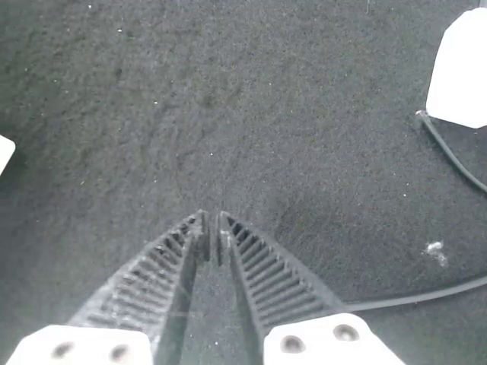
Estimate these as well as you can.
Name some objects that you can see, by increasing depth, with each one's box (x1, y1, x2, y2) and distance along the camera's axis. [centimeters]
- white plastic object: [6, 325, 153, 365], 7.4 cm
- white plastic object: [264, 313, 404, 365], 7.8 cm
- black cable: [345, 111, 487, 313], 15.7 cm
- white plastic object: [426, 8, 487, 129], 16.5 cm

